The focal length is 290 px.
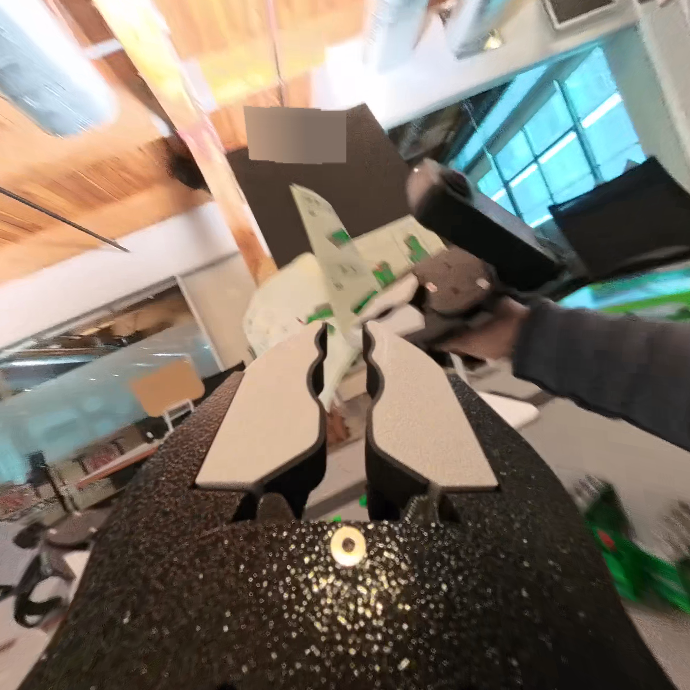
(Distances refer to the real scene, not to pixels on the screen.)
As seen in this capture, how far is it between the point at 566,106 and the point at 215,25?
438.3 cm

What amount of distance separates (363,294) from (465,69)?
3572 millimetres

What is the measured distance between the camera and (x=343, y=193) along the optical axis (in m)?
0.497

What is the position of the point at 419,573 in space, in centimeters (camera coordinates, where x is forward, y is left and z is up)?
(4.6, -1.2, -3.7)

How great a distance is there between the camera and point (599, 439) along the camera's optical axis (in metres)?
0.302

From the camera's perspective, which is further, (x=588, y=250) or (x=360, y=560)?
(x=588, y=250)

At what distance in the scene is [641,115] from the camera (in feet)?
10.079

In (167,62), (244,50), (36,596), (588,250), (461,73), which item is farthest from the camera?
(461,73)

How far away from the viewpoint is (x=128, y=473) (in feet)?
5.342

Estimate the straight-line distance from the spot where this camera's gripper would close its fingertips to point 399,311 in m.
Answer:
0.123

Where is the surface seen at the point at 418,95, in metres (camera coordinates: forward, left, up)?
(2.635, -0.672, 2.269)

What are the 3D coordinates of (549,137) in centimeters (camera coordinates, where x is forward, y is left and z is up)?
(426.5, -301.6, 306.3)

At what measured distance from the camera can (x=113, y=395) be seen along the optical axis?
3.715 m

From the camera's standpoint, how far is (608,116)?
3.523m

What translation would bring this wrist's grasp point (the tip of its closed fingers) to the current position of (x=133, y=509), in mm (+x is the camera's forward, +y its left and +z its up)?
(-86, 42, -42)

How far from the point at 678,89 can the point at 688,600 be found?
4.740 meters

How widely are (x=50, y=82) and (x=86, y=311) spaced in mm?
2898

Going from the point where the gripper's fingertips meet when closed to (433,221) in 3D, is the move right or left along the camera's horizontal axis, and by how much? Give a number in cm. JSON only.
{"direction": "right", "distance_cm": 5.3}

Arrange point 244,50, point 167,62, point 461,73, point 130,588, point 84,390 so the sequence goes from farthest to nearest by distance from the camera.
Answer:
point 84,390, point 461,73, point 244,50, point 167,62, point 130,588

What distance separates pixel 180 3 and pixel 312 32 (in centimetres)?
104.7

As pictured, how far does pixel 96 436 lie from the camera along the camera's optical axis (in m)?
3.726

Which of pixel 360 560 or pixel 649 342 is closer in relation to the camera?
pixel 360 560

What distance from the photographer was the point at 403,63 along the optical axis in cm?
259.0

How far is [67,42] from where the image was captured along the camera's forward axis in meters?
1.386

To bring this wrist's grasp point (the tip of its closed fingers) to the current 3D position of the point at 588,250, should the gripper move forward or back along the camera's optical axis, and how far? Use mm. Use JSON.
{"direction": "forward", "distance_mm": 992}

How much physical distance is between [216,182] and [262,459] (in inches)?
116.68

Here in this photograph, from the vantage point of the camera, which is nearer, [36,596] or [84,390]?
[36,596]
